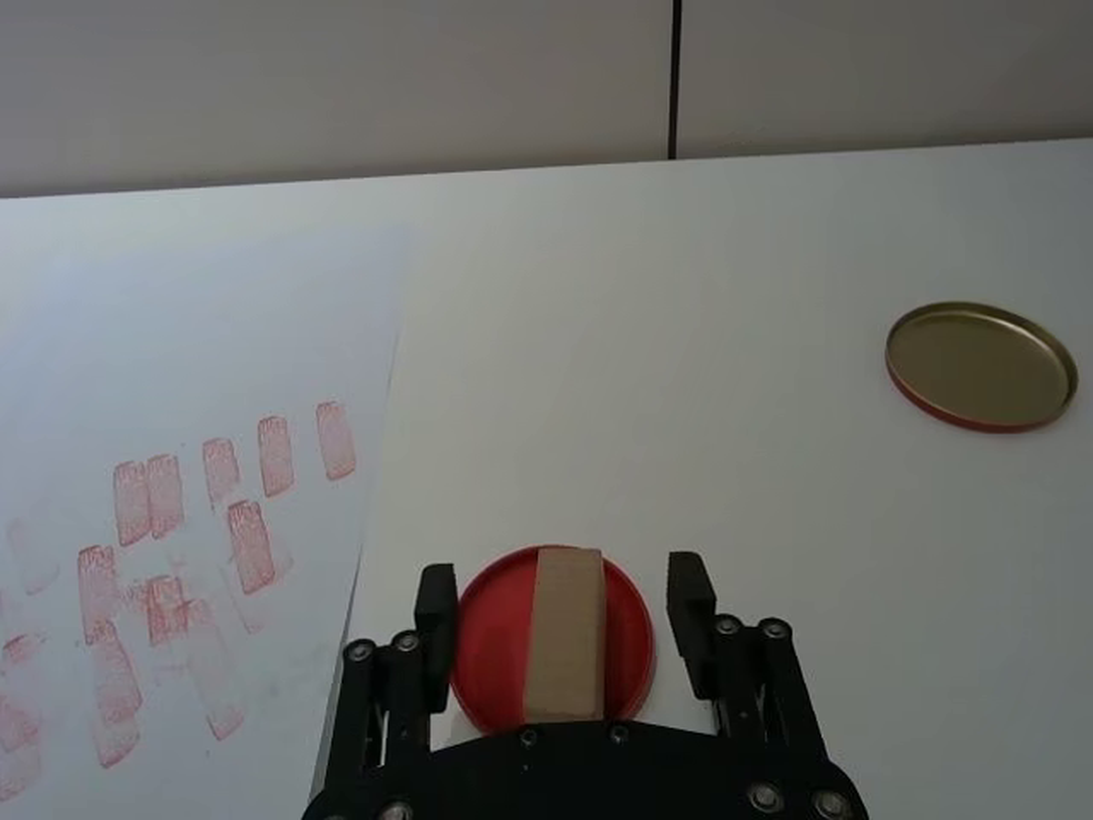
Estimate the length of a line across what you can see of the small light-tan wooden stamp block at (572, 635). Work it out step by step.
Real size ≈ 2.0 cm
Opposite edges: (531, 634), (605, 636)
Apparent size = √((605 - 531)² + (636 - 634)²) = 74 px
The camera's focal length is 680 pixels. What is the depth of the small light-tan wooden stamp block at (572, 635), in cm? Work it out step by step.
Depth = focal length × real size / apparent size = 680 × 2.0 / 74 = 18.4 cm
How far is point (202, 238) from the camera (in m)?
0.382
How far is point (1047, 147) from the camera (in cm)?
35.5
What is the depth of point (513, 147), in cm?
38.8
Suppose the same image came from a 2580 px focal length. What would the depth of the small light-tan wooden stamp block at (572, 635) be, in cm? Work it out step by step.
Depth = focal length × real size / apparent size = 2580 × 2.0 / 74 = 69.7 cm
